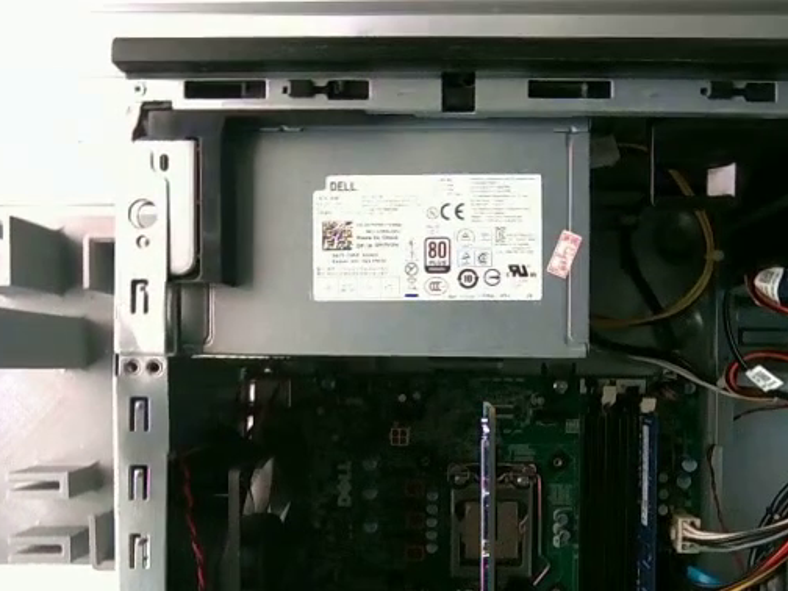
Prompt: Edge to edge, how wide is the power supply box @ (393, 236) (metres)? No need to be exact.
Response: about 0.08 m

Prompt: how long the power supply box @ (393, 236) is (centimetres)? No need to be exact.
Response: about 12 cm

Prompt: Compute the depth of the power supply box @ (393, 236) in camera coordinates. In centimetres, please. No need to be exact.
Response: about 21 cm

